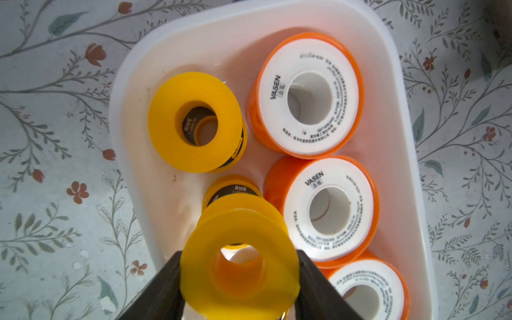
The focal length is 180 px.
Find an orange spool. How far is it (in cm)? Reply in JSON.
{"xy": [308, 139], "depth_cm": 12.0}
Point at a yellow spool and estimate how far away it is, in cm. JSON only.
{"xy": [192, 100], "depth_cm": 11.3}
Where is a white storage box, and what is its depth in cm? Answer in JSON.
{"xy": [221, 42], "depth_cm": 12.5}
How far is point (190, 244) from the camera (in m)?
0.073
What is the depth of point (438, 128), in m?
0.178
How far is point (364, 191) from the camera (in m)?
0.126
